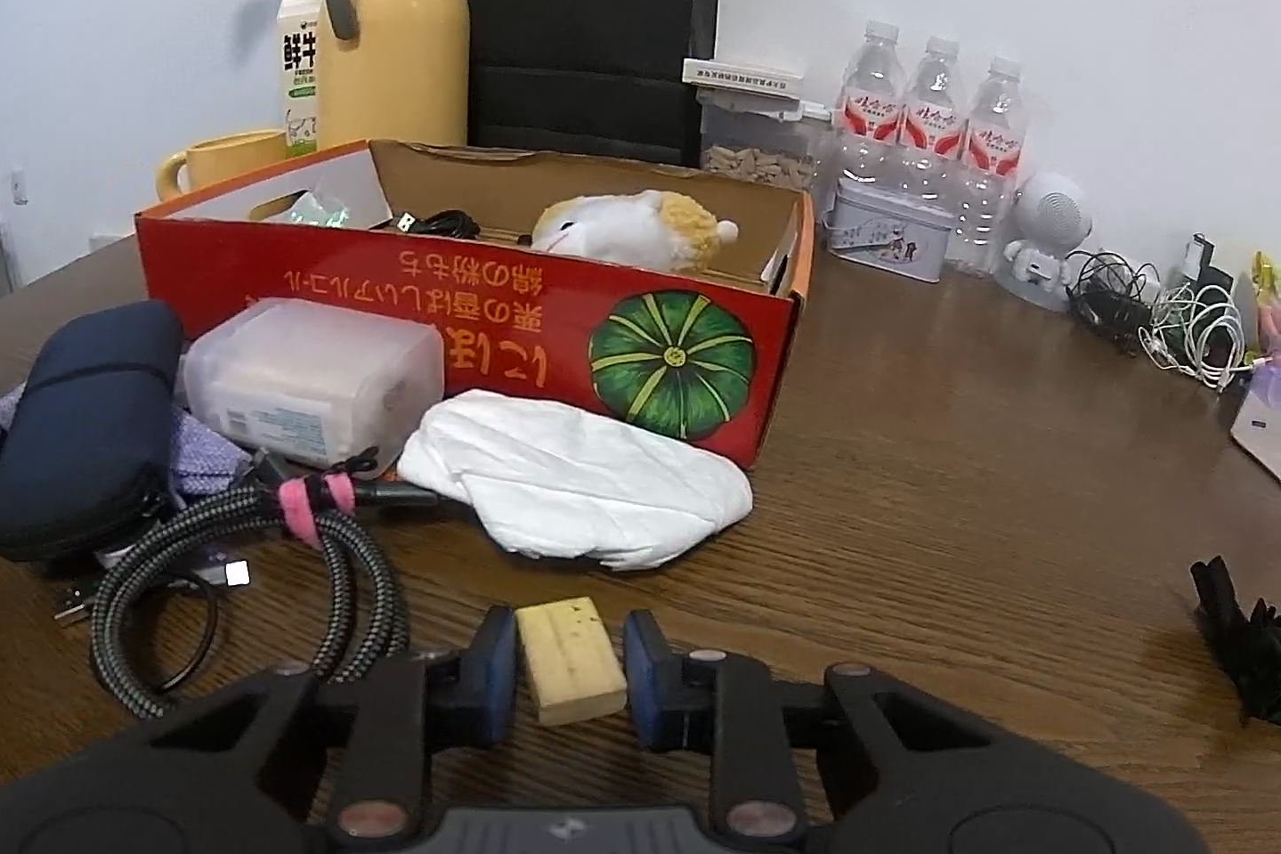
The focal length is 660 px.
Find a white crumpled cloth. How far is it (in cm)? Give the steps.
Location: (579, 485)
Edge pixels: (411, 438), (714, 534)
Size in the image = √((714 - 411)² + (534 - 438)²) = 318 px
Real size ≈ 10.1 cm
Depth = focal length · real size / size in the image = 660 · 10.1 / 318 = 21.0 cm
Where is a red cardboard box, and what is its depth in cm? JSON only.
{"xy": [481, 325], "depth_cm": 24.5}
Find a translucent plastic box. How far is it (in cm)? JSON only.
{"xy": [312, 378], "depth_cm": 20.9}
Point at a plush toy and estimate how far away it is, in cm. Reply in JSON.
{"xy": [623, 231], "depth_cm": 26.7}
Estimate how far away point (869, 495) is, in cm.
23.7
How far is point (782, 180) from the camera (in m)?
0.502
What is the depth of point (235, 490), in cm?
18.0
